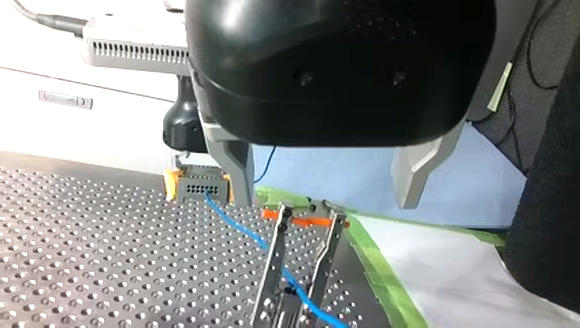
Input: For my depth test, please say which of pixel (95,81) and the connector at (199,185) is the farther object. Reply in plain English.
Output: Pixel (95,81) is farther.
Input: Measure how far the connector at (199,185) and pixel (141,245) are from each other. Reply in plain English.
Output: Around 11.5 cm.
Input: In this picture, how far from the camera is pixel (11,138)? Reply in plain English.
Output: Roughly 99.6 cm.
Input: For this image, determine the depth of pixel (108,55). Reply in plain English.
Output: 25.3 cm from the camera.
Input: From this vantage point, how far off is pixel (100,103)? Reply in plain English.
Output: About 99.9 cm.
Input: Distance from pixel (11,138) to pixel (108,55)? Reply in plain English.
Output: I'd say 93.3 cm.
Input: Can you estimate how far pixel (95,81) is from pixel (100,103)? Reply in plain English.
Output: Around 5.2 cm, point to point.
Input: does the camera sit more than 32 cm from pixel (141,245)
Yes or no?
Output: Yes
